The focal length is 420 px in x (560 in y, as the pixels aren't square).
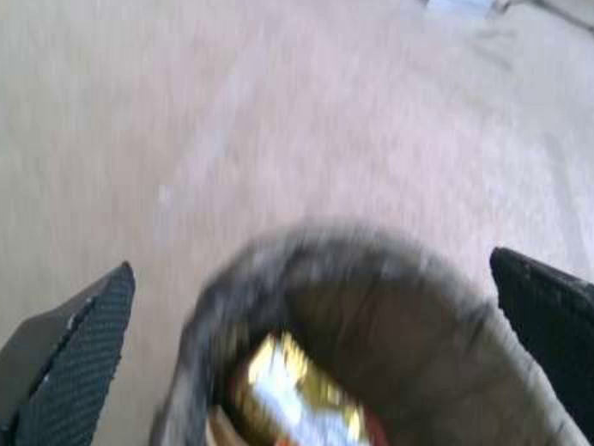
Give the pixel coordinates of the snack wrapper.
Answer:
(318, 419)

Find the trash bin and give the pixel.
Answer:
[465, 386]

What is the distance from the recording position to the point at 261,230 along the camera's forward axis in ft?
1.493

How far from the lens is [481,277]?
1.904 ft

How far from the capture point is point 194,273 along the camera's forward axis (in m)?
0.402

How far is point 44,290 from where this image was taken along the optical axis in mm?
329

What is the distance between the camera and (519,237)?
0.657 metres
